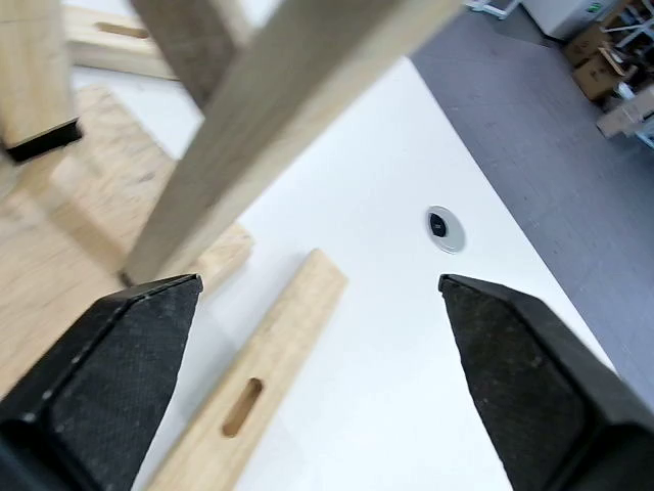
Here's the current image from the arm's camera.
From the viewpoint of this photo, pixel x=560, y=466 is 5.2 centimetres away.
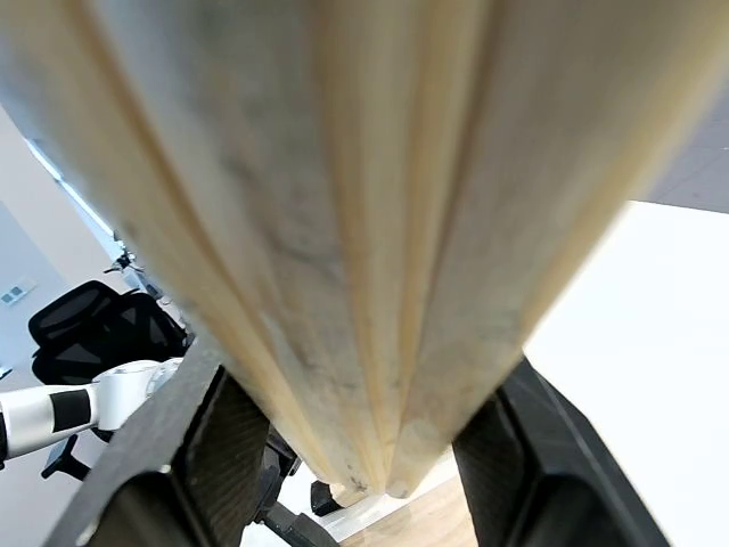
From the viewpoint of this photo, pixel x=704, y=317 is 28.8 centimetres away.
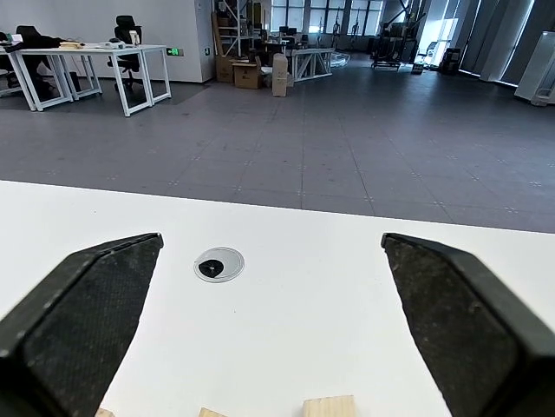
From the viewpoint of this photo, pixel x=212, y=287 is 28.6 centimetres away.
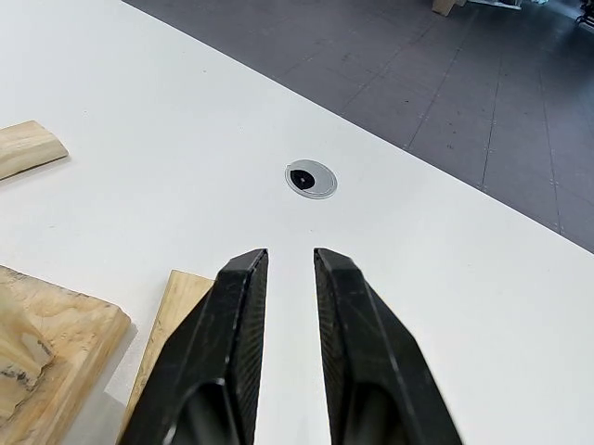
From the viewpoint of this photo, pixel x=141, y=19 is 41.9 centimetres away.
